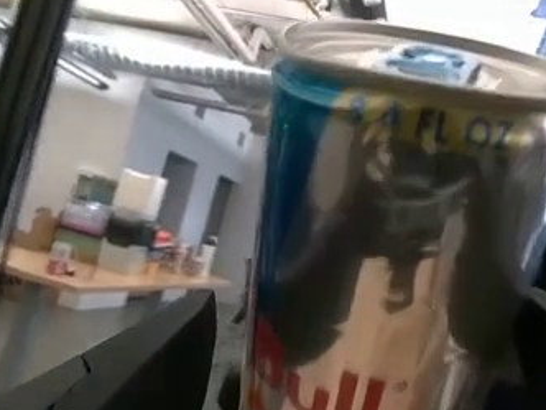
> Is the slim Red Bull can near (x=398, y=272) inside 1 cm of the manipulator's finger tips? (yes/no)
No.
